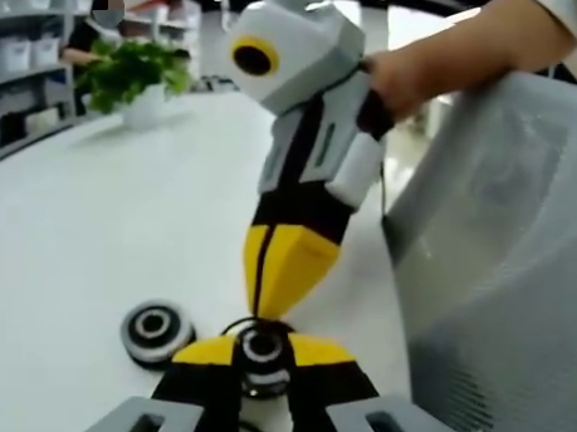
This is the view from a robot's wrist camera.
Query: How far does the camera sit from the spot at pixel (x=400, y=199) (inches)? Roughly is fine.
Result: about 10 inches
Query: What's the z-distance of the spot at pixel (x=244, y=221) from the camera (inches)? Roughly is fine.
Result: about 10 inches
Query: Tell me the distance from the camera to the metal wheel @ (x=264, y=352). In inches, please. Roughly is fine.
Result: about 5 inches
